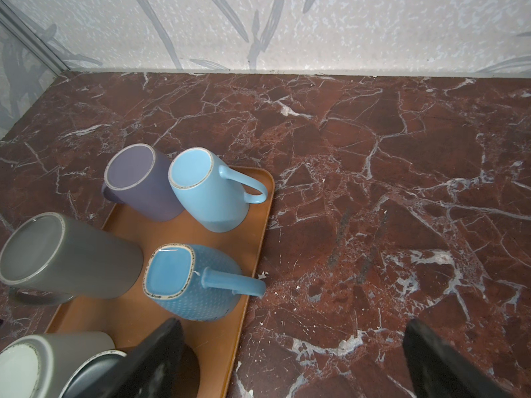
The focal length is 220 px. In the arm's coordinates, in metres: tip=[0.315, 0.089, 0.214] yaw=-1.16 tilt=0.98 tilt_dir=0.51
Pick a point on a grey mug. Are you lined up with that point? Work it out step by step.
Grey mug: pixel (69, 256)
Spot straight below the gripper: (313, 331)
Gap right in the picture ≈ -0.256 m
Gap up in the picture ≈ 0.069 m
Picture right, in the arm's axes = (cos(yaw), sin(yaw)) = (cos(-1.16), sin(-1.16)) = (0.399, -0.917)
Picture up, in the arm's axes = (-sin(yaw), cos(yaw)) = (0.917, 0.399)
Move = gap right × picture right + gap up × picture up = -0.256 × (0.399, -0.917) + 0.069 × (0.917, 0.399) = (-0.039, 0.262) m
Target = tip + move = (0.315, 0.089) + (-0.039, 0.262) = (0.276, 0.351) m
Length of the move = √((-0.039)² + 0.262²) = 0.265 m
Lined up (within 0.02 m)? 0.265 ≥ 0.02, so no
